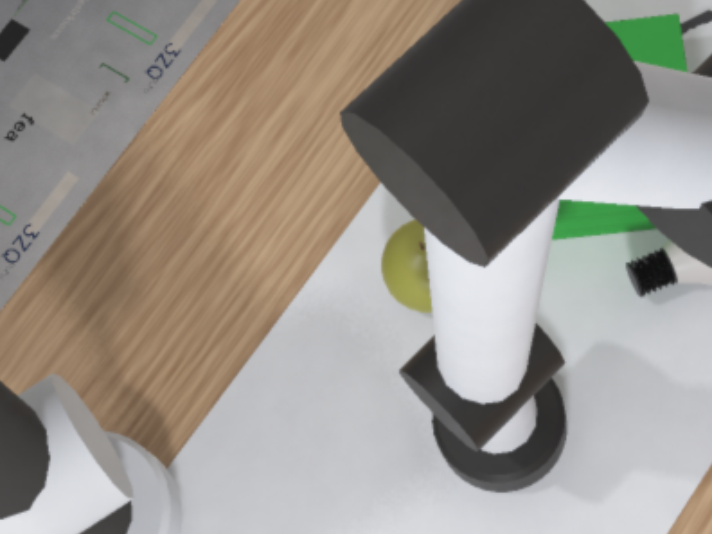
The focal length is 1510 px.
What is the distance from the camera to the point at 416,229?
98.7 cm

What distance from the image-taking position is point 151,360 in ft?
3.444

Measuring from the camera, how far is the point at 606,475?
964mm

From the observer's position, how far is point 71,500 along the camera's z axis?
2.801 feet

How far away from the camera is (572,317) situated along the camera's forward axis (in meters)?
1.005

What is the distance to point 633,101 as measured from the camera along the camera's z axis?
0.449 metres

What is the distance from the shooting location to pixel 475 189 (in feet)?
1.412

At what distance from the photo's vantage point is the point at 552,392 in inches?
37.54

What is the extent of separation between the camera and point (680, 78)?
51.5 centimetres
